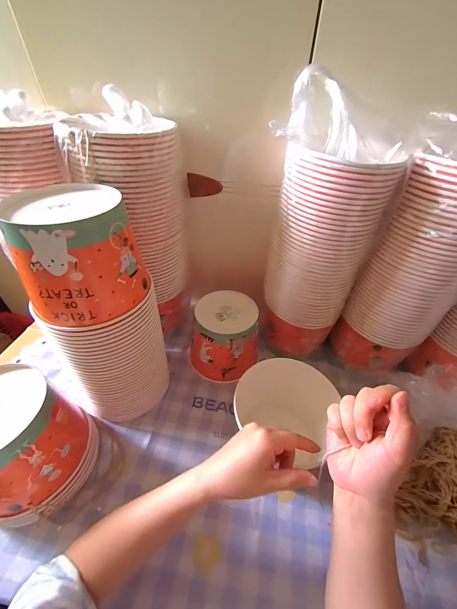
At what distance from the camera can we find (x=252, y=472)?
0.895 feet

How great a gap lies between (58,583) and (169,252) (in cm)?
43.7

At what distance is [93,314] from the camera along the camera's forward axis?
1.109 ft

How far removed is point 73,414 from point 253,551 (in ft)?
1.056

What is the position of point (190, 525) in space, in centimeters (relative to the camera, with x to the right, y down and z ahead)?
(-5.5, 32.1, 39.5)

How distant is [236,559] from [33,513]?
0.283 m

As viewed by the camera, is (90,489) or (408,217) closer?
(408,217)

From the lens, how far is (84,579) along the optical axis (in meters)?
0.282

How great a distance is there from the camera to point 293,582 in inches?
14.11

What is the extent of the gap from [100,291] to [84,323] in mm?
52

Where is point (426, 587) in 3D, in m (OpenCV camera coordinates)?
(0.263, 0.372, 0.352)

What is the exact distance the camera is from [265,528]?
393 mm

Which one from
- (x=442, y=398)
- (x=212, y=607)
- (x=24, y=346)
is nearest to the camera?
(x=212, y=607)

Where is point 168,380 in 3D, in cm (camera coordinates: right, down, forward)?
(-12.4, 15.6, 55.1)

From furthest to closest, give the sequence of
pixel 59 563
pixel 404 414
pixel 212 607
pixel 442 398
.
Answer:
pixel 442 398 > pixel 212 607 > pixel 59 563 > pixel 404 414

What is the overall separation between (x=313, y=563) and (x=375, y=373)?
0.329m

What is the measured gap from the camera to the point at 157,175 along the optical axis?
1.295 feet

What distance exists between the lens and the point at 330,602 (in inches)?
11.23

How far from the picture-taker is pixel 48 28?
18.96 inches

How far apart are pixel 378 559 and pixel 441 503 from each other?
0.252 m

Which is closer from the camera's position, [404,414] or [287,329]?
[404,414]

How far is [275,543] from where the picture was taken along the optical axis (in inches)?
15.11
